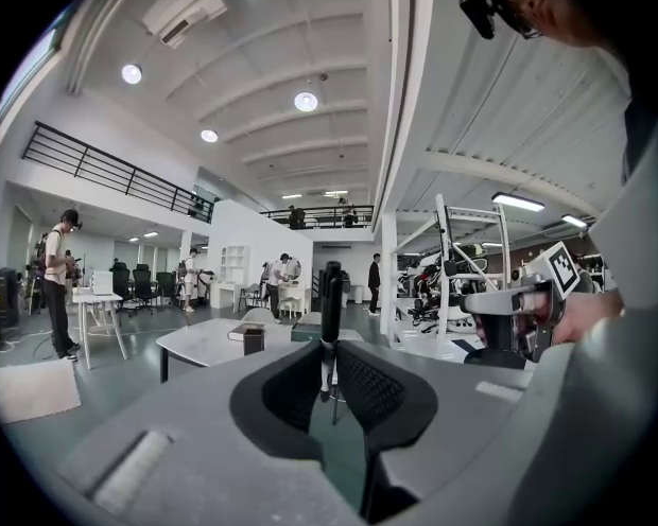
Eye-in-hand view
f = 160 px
Query: Tell me how much more distant the small dark pen holder at pixel (254, 338) is than the black marker at pixel (331, 297). In meters, please. No need to be exact. Number only.
Result: 0.6
Query: Tell me the distance from the viewpoint to the surface at (293, 220). In meters, please. No need to be exact. Number only.
Result: 6.6
Query: For this image, is the surface at (398, 249) less than 3.4 m away from the camera?
Result: Yes
Query: So how far away from us is the surface at (388, 334) in this picture, in meters? No need to be exact. Number only.
Result: 3.0
Query: Find the distance between the surface at (213, 355) and the camera. In meters, please. No need to be exact. Number only.
Result: 0.6
Query: Is the separation between the surface at (288, 318) and the camera under 9 m?
Result: Yes
